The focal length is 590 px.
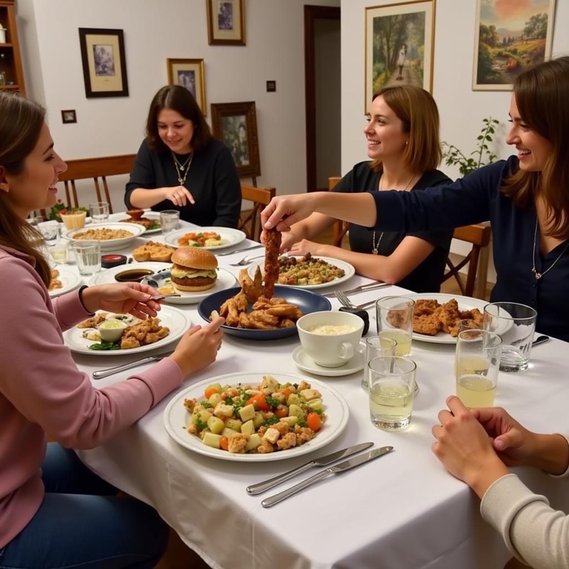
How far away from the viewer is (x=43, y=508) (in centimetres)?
121

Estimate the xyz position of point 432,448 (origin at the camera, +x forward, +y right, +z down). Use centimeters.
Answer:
(106, 27, 30)

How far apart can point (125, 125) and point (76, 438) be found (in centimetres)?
497

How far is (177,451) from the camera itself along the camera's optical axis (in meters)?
1.10

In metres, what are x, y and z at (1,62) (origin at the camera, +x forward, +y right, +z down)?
(4.88, -2.35, -1.84)

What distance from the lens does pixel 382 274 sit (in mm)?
2055

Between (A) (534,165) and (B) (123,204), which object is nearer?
(A) (534,165)

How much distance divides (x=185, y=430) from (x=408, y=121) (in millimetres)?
1792

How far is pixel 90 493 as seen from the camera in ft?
5.20

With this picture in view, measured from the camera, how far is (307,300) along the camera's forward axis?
1.79m

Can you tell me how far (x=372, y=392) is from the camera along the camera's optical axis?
1.16 meters

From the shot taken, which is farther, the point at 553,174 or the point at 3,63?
the point at 3,63

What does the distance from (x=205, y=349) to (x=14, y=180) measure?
0.56m

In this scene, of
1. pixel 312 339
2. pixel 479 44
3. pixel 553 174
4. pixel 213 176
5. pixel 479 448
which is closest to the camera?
pixel 479 448

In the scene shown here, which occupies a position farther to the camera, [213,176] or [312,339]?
[213,176]

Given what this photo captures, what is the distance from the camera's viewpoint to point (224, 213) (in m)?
3.29

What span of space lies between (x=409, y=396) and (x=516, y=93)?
1041mm

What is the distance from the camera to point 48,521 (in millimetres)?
1182

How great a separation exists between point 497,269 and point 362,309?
0.63 meters

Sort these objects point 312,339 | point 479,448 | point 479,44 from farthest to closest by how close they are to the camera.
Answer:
1. point 479,44
2. point 312,339
3. point 479,448

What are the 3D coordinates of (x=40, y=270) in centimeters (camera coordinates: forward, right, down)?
(132, -55, -3)

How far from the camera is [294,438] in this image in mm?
1066

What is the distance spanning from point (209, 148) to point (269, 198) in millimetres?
546
